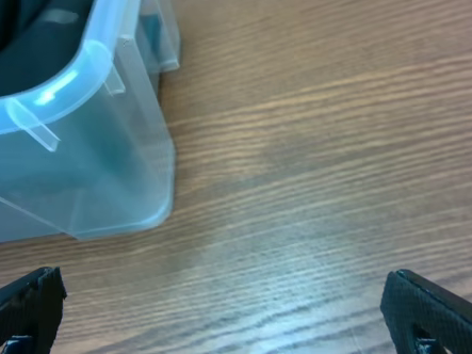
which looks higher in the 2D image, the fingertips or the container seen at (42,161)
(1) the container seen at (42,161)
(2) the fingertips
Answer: (1) the container seen at (42,161)
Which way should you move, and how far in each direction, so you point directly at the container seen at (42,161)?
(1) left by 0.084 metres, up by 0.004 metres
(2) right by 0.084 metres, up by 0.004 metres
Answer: (1) left by 0.084 metres, up by 0.004 metres
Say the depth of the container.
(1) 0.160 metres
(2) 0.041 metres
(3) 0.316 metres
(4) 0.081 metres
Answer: (1) 0.160 metres
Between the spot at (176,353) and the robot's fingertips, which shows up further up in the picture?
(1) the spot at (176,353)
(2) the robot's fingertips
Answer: (2) the robot's fingertips
